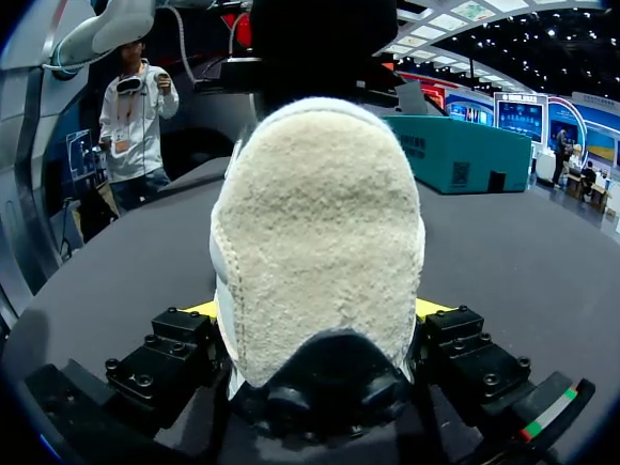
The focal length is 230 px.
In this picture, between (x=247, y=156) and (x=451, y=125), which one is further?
(x=451, y=125)

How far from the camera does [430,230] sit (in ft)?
0.801

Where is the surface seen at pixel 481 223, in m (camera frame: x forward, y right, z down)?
(0.247, 0.235, -0.008)

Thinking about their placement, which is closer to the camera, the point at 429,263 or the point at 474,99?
the point at 429,263

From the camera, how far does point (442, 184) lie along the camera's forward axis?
357 millimetres

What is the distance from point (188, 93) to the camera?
2018 millimetres

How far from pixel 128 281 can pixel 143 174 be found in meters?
1.223

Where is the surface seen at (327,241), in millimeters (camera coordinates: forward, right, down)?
(56, 4, 2)

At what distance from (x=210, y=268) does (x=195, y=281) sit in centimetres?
2.2

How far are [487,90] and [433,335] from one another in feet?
22.078

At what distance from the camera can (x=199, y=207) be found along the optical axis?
34.4 cm

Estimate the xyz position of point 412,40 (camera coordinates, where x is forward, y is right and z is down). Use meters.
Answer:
(3.456, 2.370, -4.470)

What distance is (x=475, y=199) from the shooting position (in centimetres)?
33.1

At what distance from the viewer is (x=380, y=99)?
0.451ft

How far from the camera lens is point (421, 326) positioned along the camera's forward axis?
0.079 metres

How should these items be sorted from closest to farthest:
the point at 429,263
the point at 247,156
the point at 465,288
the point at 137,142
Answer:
the point at 247,156, the point at 465,288, the point at 429,263, the point at 137,142

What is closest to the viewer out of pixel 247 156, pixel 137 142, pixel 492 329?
pixel 247 156

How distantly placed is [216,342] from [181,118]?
2.866m

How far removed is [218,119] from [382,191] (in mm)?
2687

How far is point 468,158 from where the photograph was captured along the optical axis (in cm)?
32.4

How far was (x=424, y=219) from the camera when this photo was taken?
0.889ft

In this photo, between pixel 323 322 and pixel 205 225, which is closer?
pixel 323 322

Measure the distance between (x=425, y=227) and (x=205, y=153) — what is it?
2.624 metres
